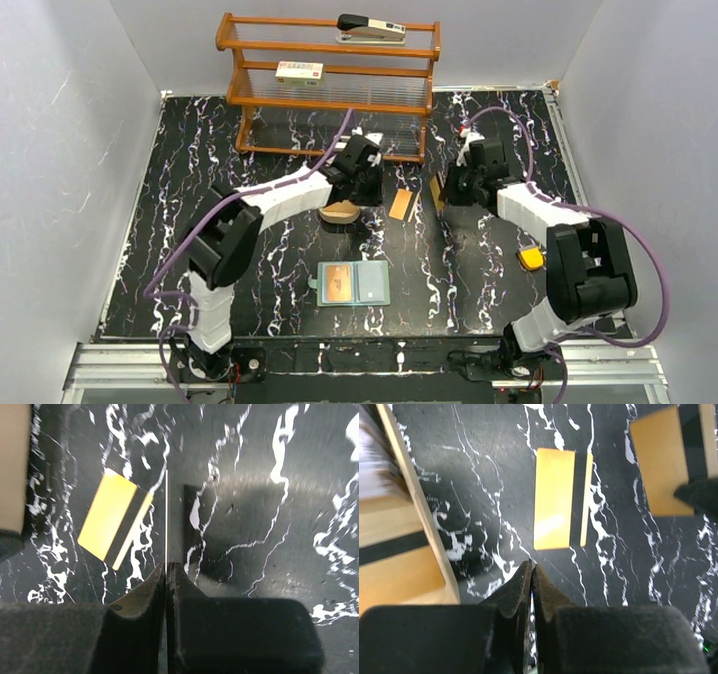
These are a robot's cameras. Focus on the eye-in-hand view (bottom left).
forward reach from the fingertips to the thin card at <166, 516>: 61 millimetres
